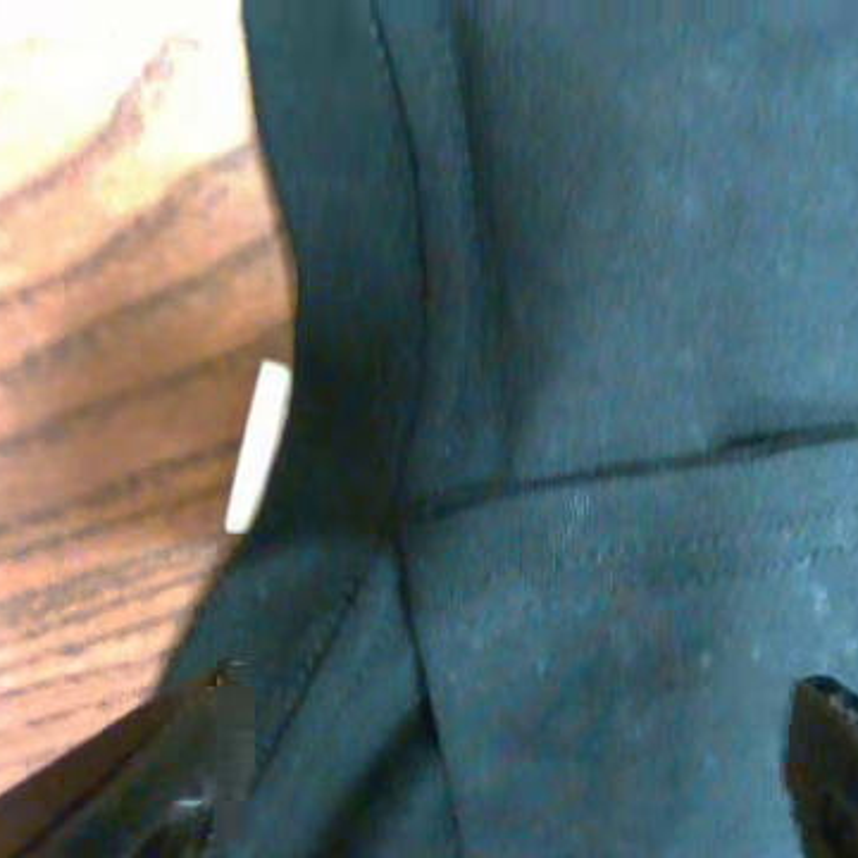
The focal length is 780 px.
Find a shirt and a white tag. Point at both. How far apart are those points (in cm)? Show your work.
Shirt: pixel (835, 358), depth ≈ 12.7 cm
White tag: pixel (256, 446), depth ≈ 11.9 cm
Difference across the image ≈ 9.3 cm
Depth difference = 12.7 - 11.9 = 0.8 cm
Distance = sqrt(difference across the image^2 + depth difference^2) = sqrt(9.3^2 + 0.8^2) = 9.3 cm
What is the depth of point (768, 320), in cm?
12.4
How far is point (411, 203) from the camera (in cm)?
11.5
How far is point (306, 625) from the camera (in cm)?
12.5
